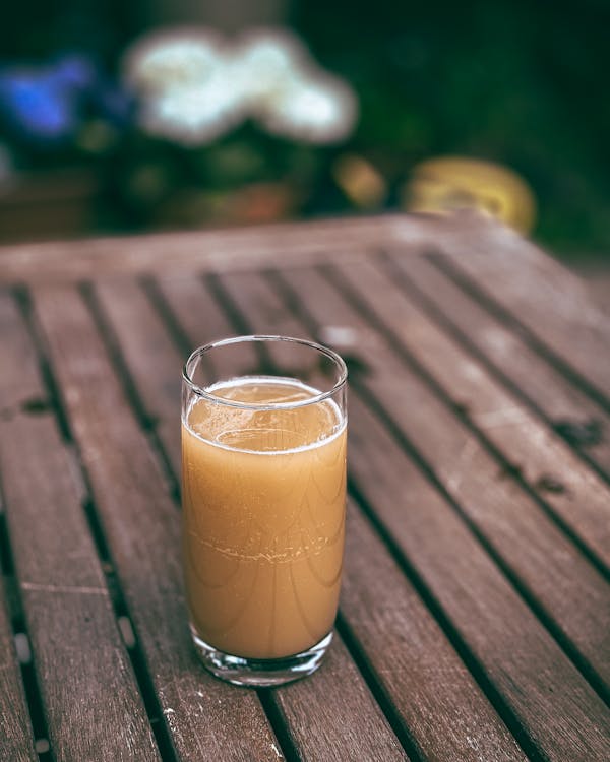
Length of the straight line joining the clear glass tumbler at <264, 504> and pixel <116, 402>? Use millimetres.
about 210 millimetres
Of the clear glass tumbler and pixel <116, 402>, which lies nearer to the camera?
the clear glass tumbler
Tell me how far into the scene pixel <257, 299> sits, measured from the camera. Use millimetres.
about 910 millimetres
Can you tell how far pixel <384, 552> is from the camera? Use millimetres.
about 694 millimetres
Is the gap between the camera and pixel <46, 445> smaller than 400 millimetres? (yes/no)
no
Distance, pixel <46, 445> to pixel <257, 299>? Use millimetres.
about 203 millimetres
